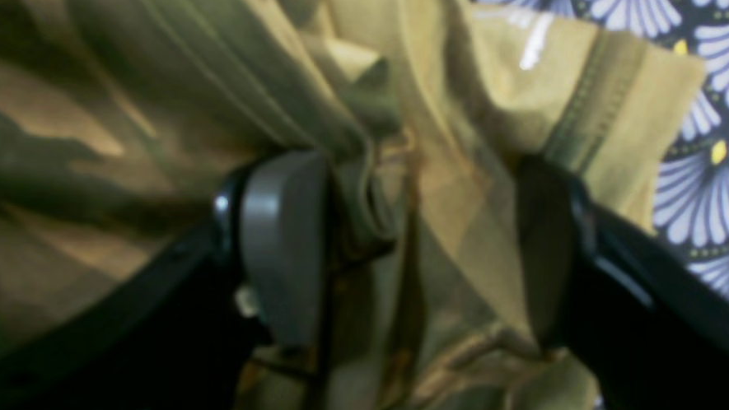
What is the distance between the camera and the surface at 632,183? Answer: 9.4 centimeters
Guess how far the surface at 367,168 is from the lens. Answer: 10.6 centimeters
Need depth of the surface at 362,258 from the camera. Answer: 11.4 centimeters
What is the depth value of the surface at 396,160? Answer: 10.7 centimeters
At what distance from the camera does the surface at 631,251 appear? Answer: 7.1 centimeters
Estimate the distance between the camera and the surface at 8,116. Answer: 9.8 centimeters
Camera-to-surface at 61,251 range? Answer: 10.4 centimeters
